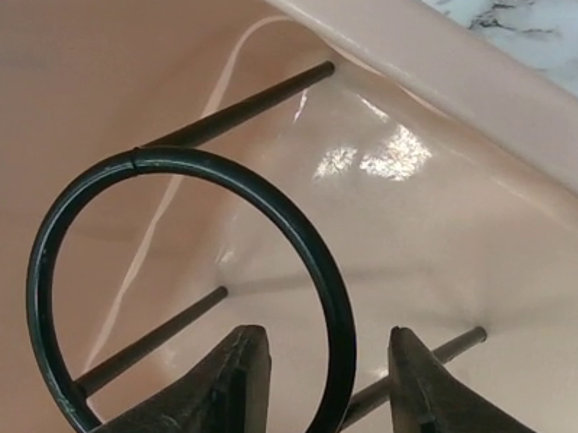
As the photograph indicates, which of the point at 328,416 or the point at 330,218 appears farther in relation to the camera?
the point at 330,218

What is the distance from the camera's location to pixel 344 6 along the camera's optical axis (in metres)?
0.102

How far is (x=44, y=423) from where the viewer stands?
9.30 inches

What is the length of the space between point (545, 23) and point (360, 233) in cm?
10.1

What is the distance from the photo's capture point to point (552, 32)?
0.703 ft

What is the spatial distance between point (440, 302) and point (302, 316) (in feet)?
0.192

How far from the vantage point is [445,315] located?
0.238 m

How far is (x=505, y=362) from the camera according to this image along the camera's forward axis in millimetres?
232

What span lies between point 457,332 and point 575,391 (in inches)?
1.94

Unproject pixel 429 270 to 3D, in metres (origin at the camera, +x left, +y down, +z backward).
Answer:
(-0.055, 0.021, -0.238)

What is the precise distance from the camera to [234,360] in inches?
4.61

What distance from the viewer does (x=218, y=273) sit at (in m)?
0.274

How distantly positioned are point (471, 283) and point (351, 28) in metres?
0.154

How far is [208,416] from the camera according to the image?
92 mm

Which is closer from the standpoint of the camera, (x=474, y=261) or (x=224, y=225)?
(x=474, y=261)

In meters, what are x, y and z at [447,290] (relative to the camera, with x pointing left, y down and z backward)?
(-0.061, 0.029, -0.237)
